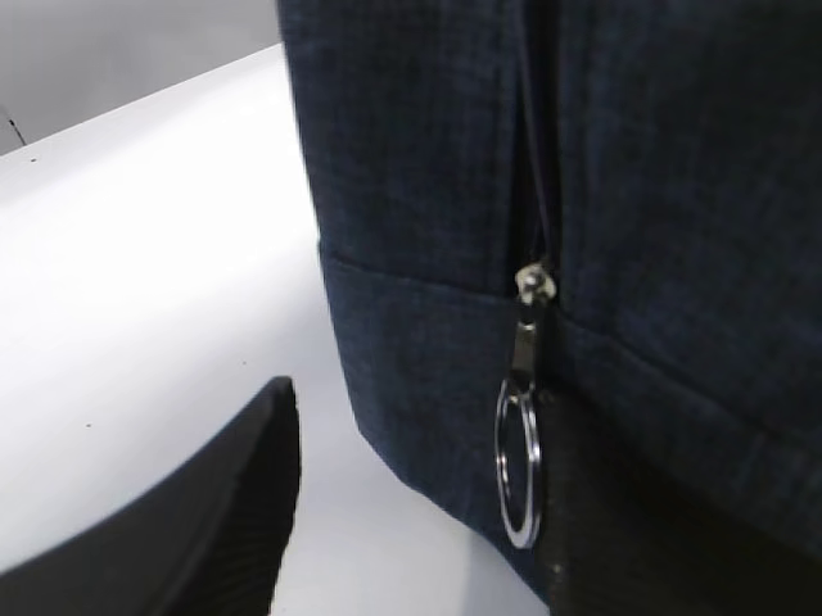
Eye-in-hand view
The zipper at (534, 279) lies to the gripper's right.
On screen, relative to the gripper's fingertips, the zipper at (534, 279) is higher.
